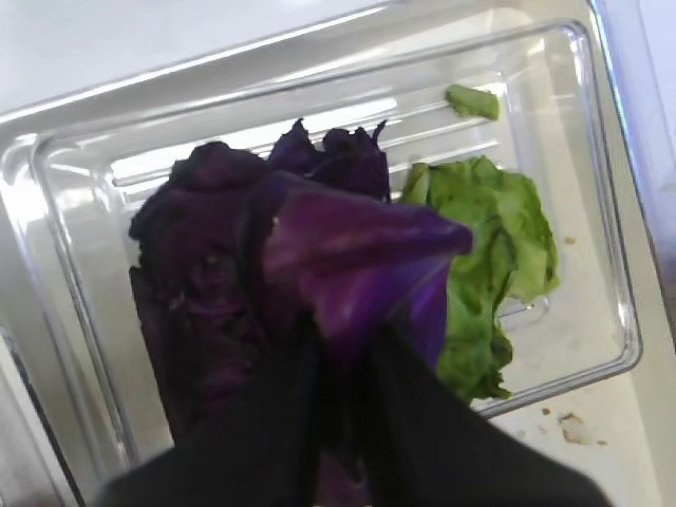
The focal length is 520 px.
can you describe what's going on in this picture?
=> a dark gripper at the bottom is pinching a purple leaf above a see-through rectangular container. inside the container there are more dark purple leaves on the left and some green leafy pieces on the right. a few small brownish crumbs are scattered on the pale surface nearby.
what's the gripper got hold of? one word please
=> leaf
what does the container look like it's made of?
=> it looks like clear plastic.
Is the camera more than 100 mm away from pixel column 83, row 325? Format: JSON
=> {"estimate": true}
